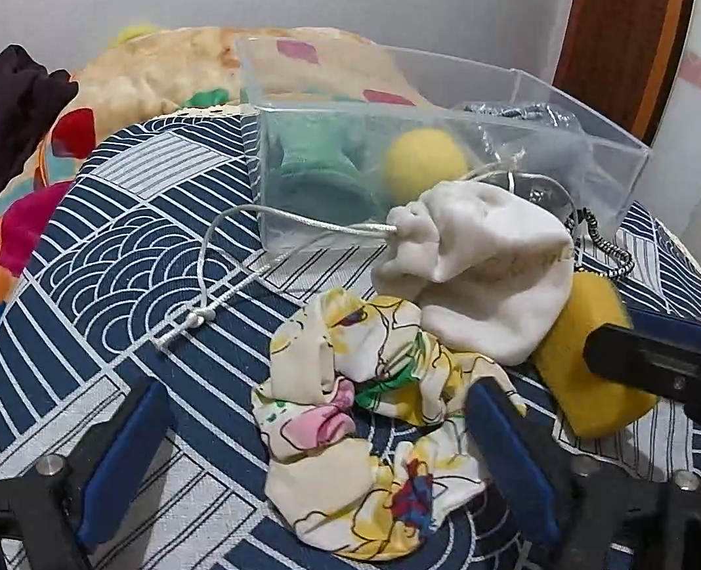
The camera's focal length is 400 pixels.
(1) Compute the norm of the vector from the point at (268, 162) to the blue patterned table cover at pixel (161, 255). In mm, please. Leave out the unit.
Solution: 67
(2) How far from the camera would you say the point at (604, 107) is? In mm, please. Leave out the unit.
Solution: 1651
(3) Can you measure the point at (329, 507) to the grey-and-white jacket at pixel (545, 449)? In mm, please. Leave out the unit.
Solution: no grey-and-white jacket in this image
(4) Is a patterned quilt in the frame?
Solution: yep
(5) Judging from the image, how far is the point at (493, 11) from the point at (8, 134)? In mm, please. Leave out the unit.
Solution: 2070
